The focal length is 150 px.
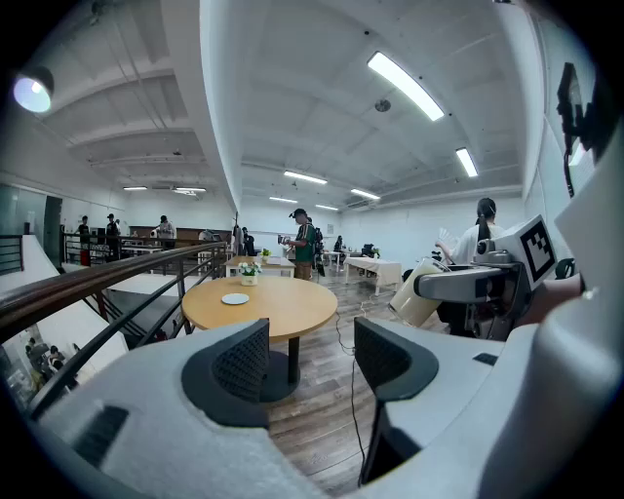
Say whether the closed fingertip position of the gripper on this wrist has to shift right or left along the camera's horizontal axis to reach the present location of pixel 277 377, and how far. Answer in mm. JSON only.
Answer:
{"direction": "left", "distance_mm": 291}

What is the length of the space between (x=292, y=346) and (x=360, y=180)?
5.72 metres

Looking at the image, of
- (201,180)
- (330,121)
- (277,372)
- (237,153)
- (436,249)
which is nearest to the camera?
(277,372)

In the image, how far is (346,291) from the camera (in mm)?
3405

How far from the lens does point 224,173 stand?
80.76 inches

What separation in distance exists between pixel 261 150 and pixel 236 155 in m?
0.78

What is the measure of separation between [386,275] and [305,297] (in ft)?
9.12

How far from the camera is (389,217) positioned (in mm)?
5667

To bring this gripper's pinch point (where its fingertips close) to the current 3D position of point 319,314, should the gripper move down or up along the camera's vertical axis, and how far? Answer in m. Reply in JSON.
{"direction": "down", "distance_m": 0.283}

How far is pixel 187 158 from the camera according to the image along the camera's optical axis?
122.91 inches

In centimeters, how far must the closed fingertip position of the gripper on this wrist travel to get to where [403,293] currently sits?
11.5

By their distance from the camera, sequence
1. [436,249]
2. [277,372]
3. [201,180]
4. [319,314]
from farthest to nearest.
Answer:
[201,180] > [436,249] > [277,372] > [319,314]

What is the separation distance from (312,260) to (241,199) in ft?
17.96

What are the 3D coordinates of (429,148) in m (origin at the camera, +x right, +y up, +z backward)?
(3.062, 2.629, -2.812)

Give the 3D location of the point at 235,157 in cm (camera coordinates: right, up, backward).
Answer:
(-182.2, 217.5, -294.7)

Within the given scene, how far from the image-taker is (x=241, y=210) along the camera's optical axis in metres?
6.12

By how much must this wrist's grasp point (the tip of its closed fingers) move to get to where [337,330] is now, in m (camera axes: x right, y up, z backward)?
(0.322, -1.012, -1.646)

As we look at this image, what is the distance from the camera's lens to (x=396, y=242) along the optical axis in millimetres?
5330

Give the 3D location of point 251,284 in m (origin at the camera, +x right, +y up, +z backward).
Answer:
(-0.463, -0.267, -1.055)

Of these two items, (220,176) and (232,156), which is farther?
(232,156)

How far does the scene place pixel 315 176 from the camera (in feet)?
12.32

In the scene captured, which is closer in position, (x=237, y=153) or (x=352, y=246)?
(x=237, y=153)

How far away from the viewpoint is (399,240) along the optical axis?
5.24 m

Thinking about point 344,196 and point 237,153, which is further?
point 344,196

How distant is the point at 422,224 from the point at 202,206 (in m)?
8.77

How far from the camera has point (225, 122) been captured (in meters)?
1.40

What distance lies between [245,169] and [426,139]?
528.4 cm
